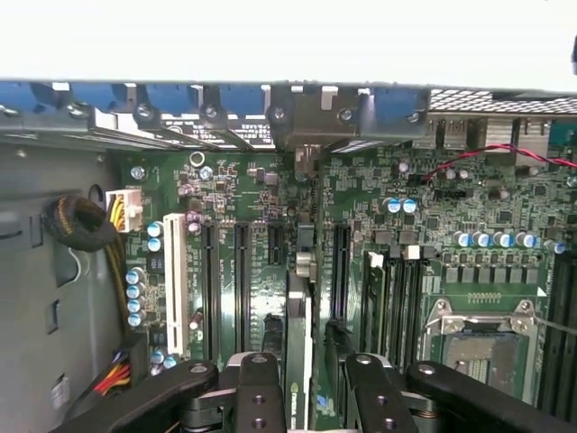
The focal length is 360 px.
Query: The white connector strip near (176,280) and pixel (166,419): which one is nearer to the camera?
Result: pixel (166,419)
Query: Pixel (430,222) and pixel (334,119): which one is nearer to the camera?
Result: pixel (334,119)
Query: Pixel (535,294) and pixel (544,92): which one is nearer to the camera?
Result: pixel (544,92)
